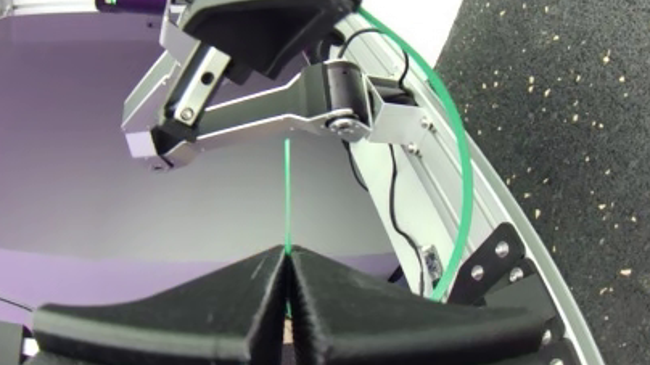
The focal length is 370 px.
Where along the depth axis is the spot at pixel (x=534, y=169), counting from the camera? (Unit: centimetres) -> 29.8
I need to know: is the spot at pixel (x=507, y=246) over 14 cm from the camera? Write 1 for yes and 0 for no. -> 1
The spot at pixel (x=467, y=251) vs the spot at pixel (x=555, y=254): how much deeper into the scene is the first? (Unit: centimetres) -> 8.4
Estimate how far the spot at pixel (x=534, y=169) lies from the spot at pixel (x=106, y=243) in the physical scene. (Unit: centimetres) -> 151.1
